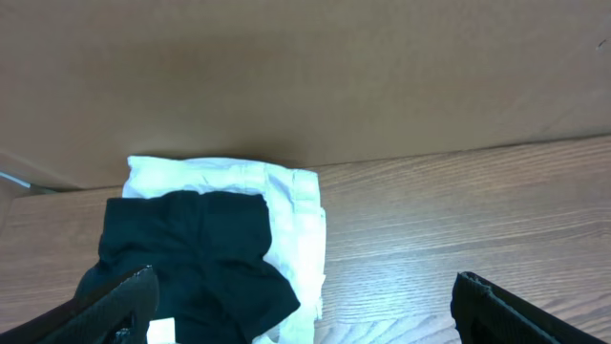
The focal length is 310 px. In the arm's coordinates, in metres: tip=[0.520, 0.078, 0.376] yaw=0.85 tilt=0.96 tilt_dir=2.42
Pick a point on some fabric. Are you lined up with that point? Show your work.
Fabric: pixel (206, 175)
Going straight down, the gripper lands at: (303, 329)
Error right in the image ~ -0.133 m
Error up in the image ~ 0.182 m
Image right, in the arm's axes = (cos(yaw), sin(yaw)) = (cos(0.85), sin(0.85)) = (0.660, 0.751)
Image up, in the arm's axes = (-sin(yaw), cos(yaw)) = (-0.751, 0.660)
Move = error right * image right + error up * image up = -0.133 * (0.660, 0.751) + 0.182 * (-0.751, 0.660) = (-0.224, 0.020) m
New position = tip + move = (0.520, 0.078) + (-0.224, 0.020) = (0.296, 0.098) m
Length of the move = sqrt((-0.224)**2 + 0.020**2) = 0.225 m
Lined up (within 0.02 m)? 0.225 >= 0.02, so no
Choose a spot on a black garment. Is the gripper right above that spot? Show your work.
Black garment: pixel (196, 234)
Going straight down, the gripper lands at: (303, 329)
Error right in the image ~ -0.129 m
Error up in the image ~ 0.097 m
Image right, in the arm's axes = (cos(yaw), sin(yaw)) = (cos(0.85), sin(0.85)) = (0.660, 0.751)
Image up, in the arm's axes = (-sin(yaw), cos(yaw)) = (-0.751, 0.660)
Move = error right * image right + error up * image up = -0.129 * (0.660, 0.751) + 0.097 * (-0.751, 0.660) = (-0.158, -0.033) m
New position = tip + move = (0.520, 0.078) + (-0.158, -0.033) = (0.362, 0.045) m
Length of the move = sqrt((-0.158)**2 + (-0.033)**2) = 0.161 m
Lined up (within 0.02 m)? 0.161 >= 0.02, so no
